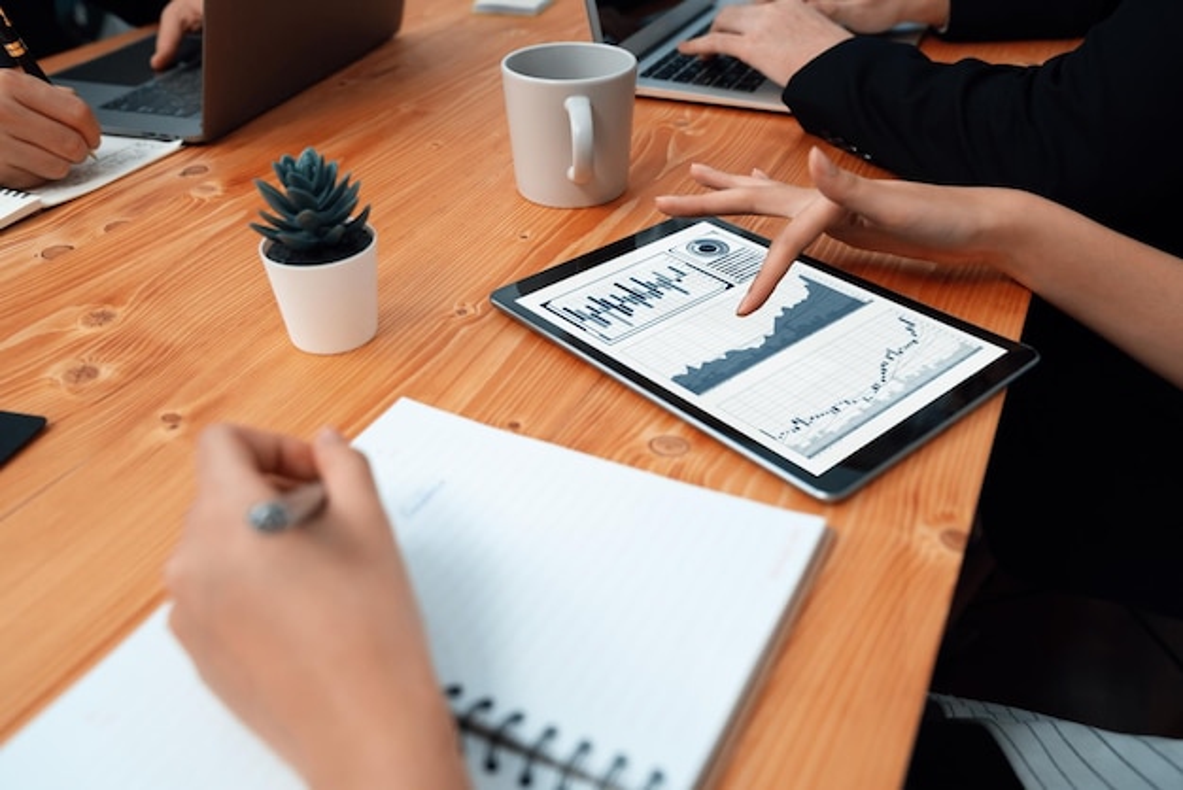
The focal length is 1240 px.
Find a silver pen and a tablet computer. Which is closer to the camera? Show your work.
Silver pen: pixel (288, 509), depth: about 44.8 cm
Tablet computer: pixel (771, 358), depth: about 59.8 cm
Comparison: 44.8 < 59.8
Answer: silver pen
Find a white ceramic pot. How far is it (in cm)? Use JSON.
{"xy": [327, 299], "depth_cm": 59.9}
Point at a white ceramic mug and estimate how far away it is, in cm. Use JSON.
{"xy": [571, 121], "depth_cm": 70.0}
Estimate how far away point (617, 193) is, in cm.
75.4
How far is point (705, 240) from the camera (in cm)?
70.1
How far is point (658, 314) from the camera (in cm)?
63.4
